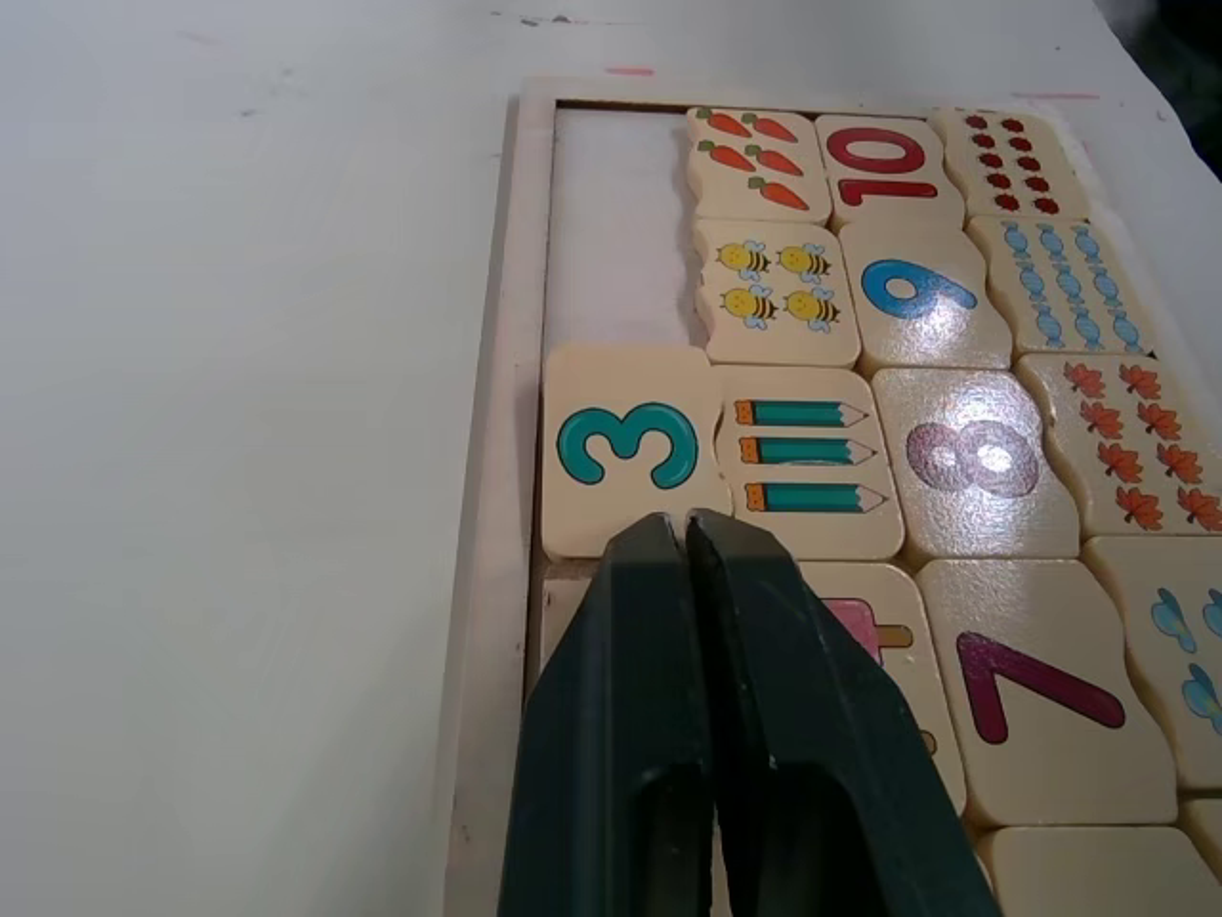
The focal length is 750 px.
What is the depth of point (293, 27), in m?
0.178
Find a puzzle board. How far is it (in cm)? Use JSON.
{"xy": [608, 262], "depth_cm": 14.2}
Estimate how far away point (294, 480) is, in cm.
11.4
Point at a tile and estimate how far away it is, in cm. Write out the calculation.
Location: (1062, 746)
Edge pixels: (1020, 562), (1078, 821)
Size in pixels = sqrt((1078 - 1020)**2 + (821 - 562)**2) = 265 px
Real size ~ 3.5 cm
Depth = focal length * real size / size in pixels = 750 * 3.5 / 265 = 9.9 cm
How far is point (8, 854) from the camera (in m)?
0.086
